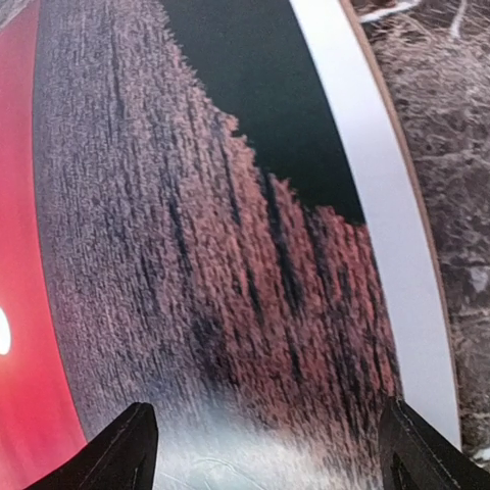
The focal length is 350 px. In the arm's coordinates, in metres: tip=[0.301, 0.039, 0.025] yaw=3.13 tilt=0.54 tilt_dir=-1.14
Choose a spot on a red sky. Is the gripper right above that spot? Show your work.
Red sky: at (15, 397)
Where the gripper would land: (276, 408)
Error right in the image ≈ -0.142 m
Error up in the image ≈ -0.027 m (measured in the arm's xy plane; from this camera angle, the point appears above the landing spot)
Image right, in the arm's axes = (cos(yaw), sin(yaw)) = (cos(3.13), sin(3.13)) = (-1.000, 0.012)
Image up, in the arm's axes = (-sin(yaw), cos(yaw)) = (-0.012, -1.000)
Move = error right × image right + error up × image up = -0.142 × (-1.000, 0.012) + (-0.027) × (-0.012, -1.000) = (0.142, 0.025) m
Target = tip + move = (0.301, 0.039) + (0.142, 0.025) = (0.443, 0.064) m
Length of the move = √(0.142² + 0.025²) = 0.144 m
Lined up (within 0.02 m)? 0.144 ≥ 0.02, so no
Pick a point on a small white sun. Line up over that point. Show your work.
Small white sun: at (0, 336)
Where the gripper would land: (276, 408)
Error right in the image ≈ -0.149 m
Error up in the image ≈ 0.006 m
Image right, in the arm's axes = (cos(yaw), sin(yaw)) = (cos(3.13), sin(3.13)) = (-1.000, 0.012)
Image up, in the arm's axes = (-sin(yaw), cos(yaw)) = (-0.012, -1.000)
Move = error right × image right + error up × image up = -0.149 × (-1.000, 0.012) + 0.006 × (-0.012, -1.000) = (0.149, -0.008) m
Target = tip + move = (0.301, 0.039) + (0.149, -0.008) = (0.450, 0.031) m
Length of the move = √(0.149² + (-0.008)²) = 0.149 m
Lined up already (within 0.02 m)? 0.149 ≥ 0.02, so no
